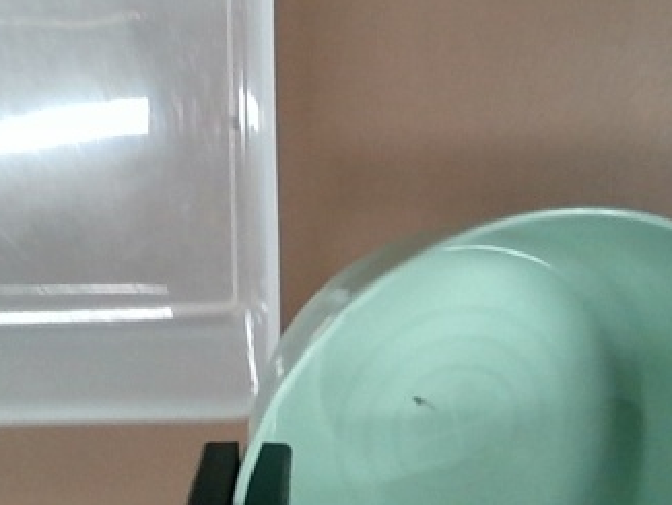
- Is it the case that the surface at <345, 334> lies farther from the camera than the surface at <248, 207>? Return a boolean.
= False
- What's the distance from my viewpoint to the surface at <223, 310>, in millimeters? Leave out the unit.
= 355
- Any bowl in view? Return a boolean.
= True
